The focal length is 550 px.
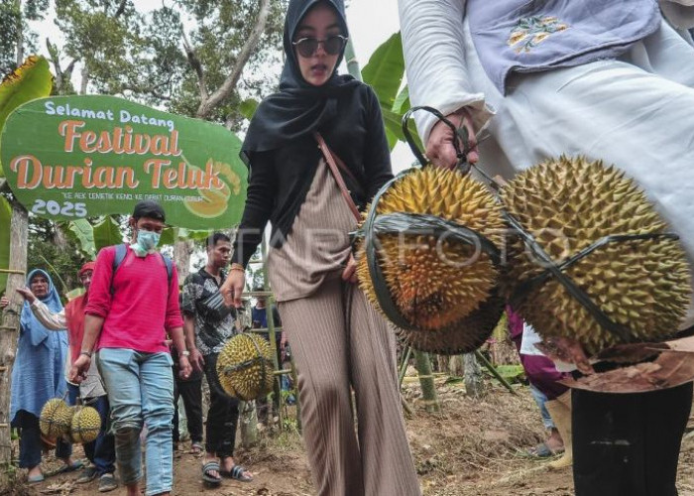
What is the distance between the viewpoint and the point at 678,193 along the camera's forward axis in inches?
38.5

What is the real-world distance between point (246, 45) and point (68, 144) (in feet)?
32.3

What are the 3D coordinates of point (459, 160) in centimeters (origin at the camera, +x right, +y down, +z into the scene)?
(25, -19, 122)

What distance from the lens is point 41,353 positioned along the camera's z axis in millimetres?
5430

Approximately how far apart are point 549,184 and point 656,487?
69 centimetres

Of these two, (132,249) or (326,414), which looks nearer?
(326,414)

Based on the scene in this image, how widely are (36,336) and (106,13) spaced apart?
15.3 metres

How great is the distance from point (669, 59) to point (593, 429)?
0.82 meters

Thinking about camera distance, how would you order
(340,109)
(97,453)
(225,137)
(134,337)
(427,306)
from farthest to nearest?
1. (225,137)
2. (97,453)
3. (134,337)
4. (340,109)
5. (427,306)

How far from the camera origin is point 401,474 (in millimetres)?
1860

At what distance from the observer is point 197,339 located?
4840 mm

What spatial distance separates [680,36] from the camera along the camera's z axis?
49.4 inches

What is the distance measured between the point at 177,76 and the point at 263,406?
1497 centimetres

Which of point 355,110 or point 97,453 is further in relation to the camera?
point 97,453

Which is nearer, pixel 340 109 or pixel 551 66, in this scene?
pixel 551 66

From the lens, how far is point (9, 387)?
434cm

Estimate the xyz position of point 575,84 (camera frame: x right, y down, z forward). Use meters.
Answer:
(0.47, -0.34, 1.14)

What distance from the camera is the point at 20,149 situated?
15.6 feet

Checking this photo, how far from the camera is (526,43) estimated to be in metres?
1.23

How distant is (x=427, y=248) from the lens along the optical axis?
1002 millimetres

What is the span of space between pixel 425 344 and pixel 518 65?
2.11ft

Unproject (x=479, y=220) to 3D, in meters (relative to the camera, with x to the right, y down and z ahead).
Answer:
(0.24, -0.05, 1.00)

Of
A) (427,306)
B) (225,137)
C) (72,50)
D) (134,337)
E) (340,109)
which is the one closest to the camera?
(427,306)
